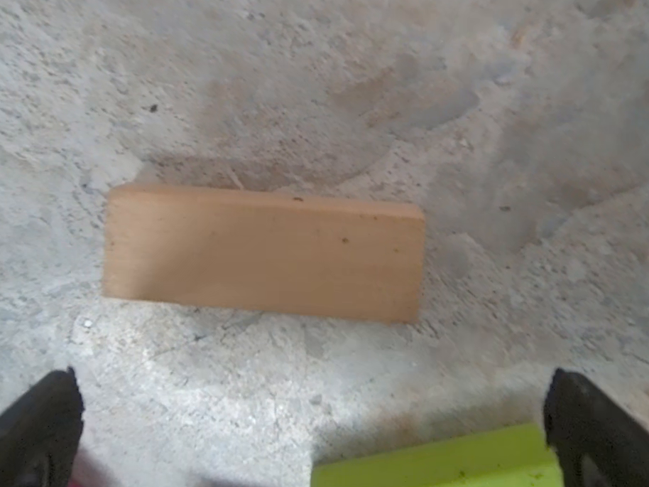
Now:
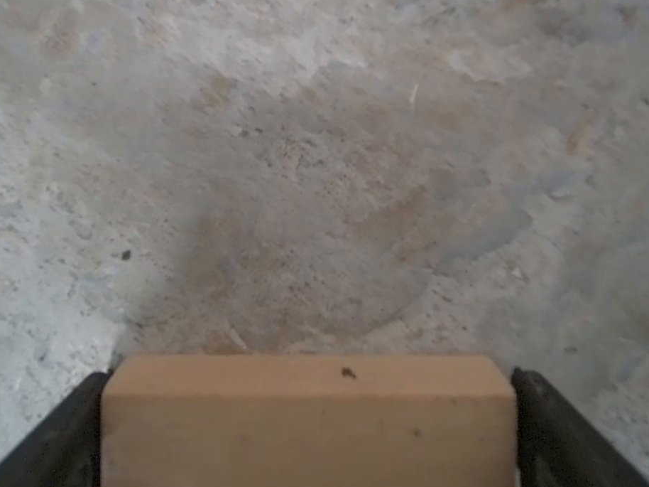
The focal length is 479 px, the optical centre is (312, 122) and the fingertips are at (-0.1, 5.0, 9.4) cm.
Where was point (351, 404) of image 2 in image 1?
[295, 215]
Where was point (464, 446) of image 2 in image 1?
[382, 253]
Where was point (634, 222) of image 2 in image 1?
[563, 107]
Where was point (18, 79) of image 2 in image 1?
out of view
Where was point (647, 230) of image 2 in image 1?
[574, 114]
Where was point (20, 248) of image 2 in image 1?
[72, 98]
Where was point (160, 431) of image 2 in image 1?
[149, 222]
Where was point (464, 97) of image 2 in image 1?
out of view
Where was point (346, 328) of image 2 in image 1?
[323, 178]
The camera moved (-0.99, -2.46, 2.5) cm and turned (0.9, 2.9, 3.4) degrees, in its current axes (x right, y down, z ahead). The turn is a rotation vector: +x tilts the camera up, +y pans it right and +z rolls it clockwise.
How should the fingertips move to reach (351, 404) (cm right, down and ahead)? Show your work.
Same point in image 1: (295, 215)
Lens distortion: small
With the camera's turn undone = (295, 215) rotated by (-0.9, -2.9, -3.4) degrees = (276, 225)
Disparity in y = 225 - 404 = -179 px
Pixels from centre = 225 - 122 = 103 px
Depth = (focal length · move down - pixels from centre · move ahead) / disparity = (479 · (-2.46) - 103 · 2.5) / (-179) = (-1178.34 - 257.5) / (-179) = -1435.84 / (-179) = 8.0 cm
Right of the camera ≈ 0.7 cm
Down from the camera ≈ 4.4 cm
From the fingertips = (right, down, depth) - fingertips = (0.7, 4.4, 8.0) - (-0.1, 5.0, 9.4) = (0.8, -0.6, -1.4) cm
If I closed now, would that point be between the fingertips? maybe
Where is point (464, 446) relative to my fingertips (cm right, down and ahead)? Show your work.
Same point in image 1: (382, 253)
Lens distortion: small
With the camera's turn undone = (382, 253) rotated by (-0.9, -2.9, -3.4) degrees = (365, 257)
Disparity in y = 257 - 446 = -189 px
Pixels from centre = 257 - 122 = 135 px
Depth = (focal length · move down - pixels from centre · move ahead) / disparity = (479 · (-2.46) - 135 · 2.5) / (-189) = (-1178.34 - 337.5) / (-189) = -1515.84 / (-189) = 8.0 cm
Right of the camera ≈ 2.6 cm
Down from the camera ≈ 5.1 cm
From the fingertips = (right, down, depth) - fingertips = (2.6, 5.1, 8.0) - (-0.1, 5.0, 9.4) = (2.7, 0.1, -1.4) cm
If I closed now, would that point be between the fingertips? maybe
